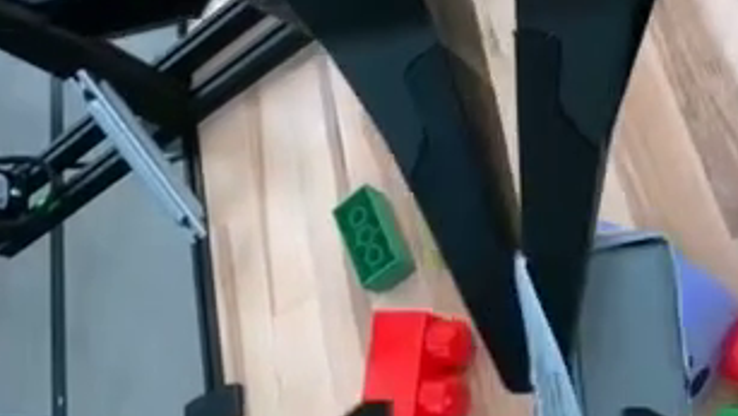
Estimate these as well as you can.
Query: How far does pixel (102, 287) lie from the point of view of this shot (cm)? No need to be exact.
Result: 226
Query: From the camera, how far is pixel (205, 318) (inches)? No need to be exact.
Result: 24
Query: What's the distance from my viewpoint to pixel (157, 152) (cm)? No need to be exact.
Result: 64
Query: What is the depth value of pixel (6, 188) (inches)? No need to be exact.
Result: 31
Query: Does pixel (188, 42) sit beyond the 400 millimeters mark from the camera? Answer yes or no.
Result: yes
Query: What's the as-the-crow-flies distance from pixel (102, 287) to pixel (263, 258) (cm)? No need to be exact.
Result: 181
